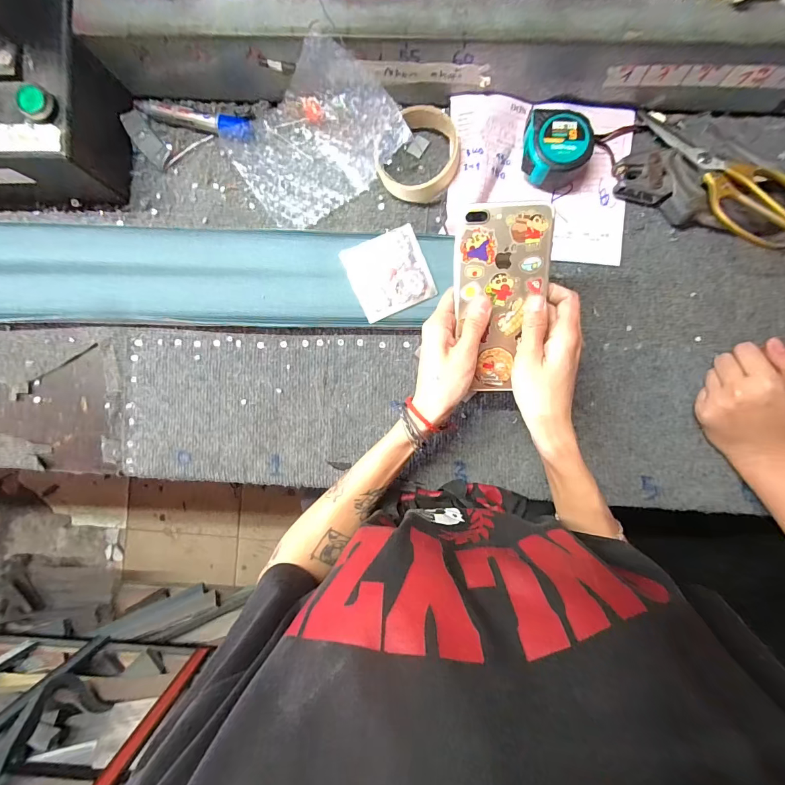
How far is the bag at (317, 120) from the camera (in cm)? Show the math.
Edges: (370, 71), (261, 207)
Actual span parallel to the image plane ~ 17.4 cm
Span in the image = sqrt((370 - 261)**2 + (207 - 71)**2) = 174 px
Focal length ~ 380 px
Depth = focal length * actual span / span in the image = 380 * 17.4 / 174 = 38.0 cm
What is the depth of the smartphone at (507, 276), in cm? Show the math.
Edges: (506, 203), (494, 391)
Actual span parallel to the image plane ~ 15.9 cm
Span in the image = sqrt((506 - 494)**2 + (391 - 203)**2) = 188 px
Depth = focal length * actual span / span in the image = 380 * 15.9 / 188 = 32.1 cm
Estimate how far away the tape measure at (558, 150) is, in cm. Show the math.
Edges: (554, 109), (554, 192)
Actual span parallel to the image plane ~ 8.4 cm
Span in the image = 192 - 109 = 83 px
Depth = focal length * actual span / span in the image = 380 * 8.4 / 83 = 38.5 cm
